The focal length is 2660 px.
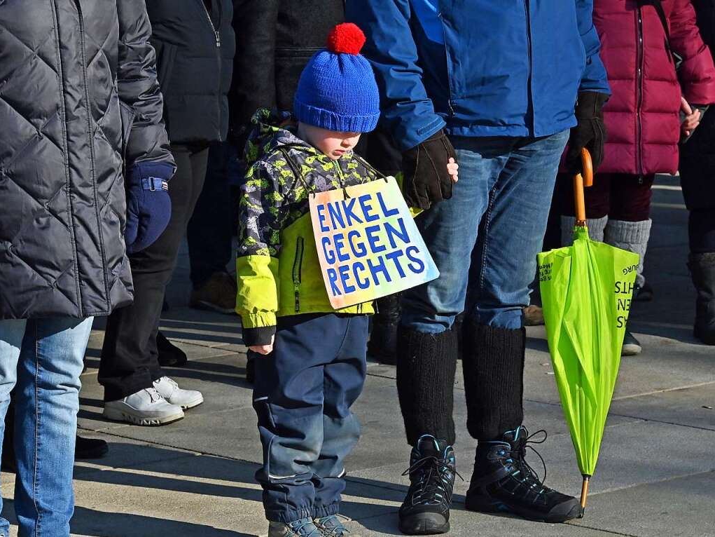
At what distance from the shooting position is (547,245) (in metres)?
16.1

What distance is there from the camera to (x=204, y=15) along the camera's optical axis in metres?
10.6

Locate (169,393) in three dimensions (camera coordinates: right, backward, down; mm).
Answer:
(-769, -10906, 512)

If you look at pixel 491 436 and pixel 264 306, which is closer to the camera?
pixel 264 306

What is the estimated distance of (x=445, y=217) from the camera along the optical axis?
7953 millimetres

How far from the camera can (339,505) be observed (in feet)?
27.0

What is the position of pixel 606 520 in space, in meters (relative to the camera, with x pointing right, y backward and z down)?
(0.75, -8.05, 0.76)

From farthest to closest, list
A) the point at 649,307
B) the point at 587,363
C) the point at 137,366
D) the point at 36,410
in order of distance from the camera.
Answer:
the point at 649,307 → the point at 137,366 → the point at 587,363 → the point at 36,410

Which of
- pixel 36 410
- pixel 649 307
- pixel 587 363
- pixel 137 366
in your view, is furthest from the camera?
pixel 649 307

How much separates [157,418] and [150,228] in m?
3.27

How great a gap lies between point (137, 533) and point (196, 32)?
3.08 metres

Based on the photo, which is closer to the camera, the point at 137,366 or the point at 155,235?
the point at 155,235

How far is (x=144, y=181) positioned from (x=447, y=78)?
1.13 meters

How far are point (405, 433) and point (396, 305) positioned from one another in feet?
8.89

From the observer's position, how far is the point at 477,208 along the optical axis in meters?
8.06

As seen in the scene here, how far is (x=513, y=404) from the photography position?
8.50 m

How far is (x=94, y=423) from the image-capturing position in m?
10.6

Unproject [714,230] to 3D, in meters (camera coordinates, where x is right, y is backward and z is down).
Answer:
(1.81, -13.48, -0.19)

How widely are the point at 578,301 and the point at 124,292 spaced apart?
1.88m

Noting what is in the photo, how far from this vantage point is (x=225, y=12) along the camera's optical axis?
10.9 m

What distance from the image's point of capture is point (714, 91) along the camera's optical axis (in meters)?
13.0

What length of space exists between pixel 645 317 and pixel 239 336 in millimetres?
2306

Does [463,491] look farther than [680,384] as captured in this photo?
No
